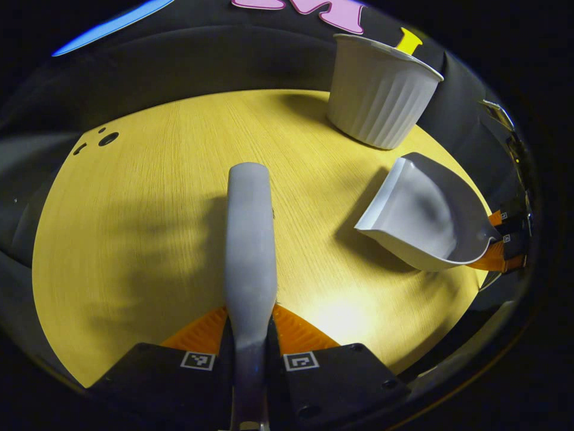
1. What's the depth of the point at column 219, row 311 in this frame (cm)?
11.5
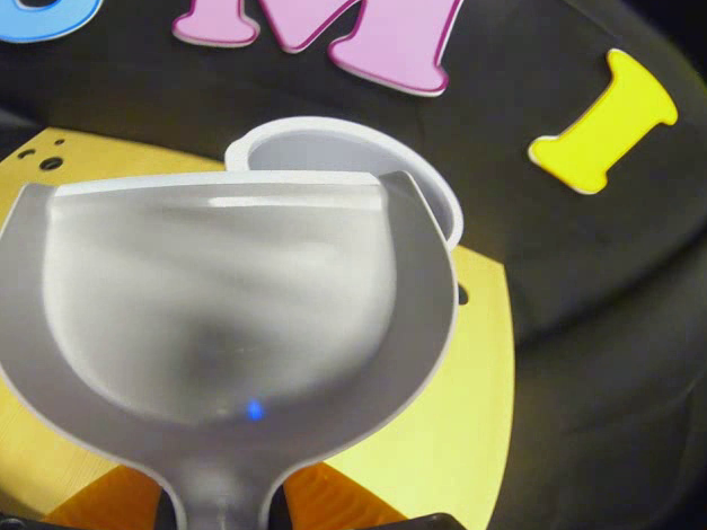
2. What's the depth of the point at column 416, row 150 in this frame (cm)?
52.4
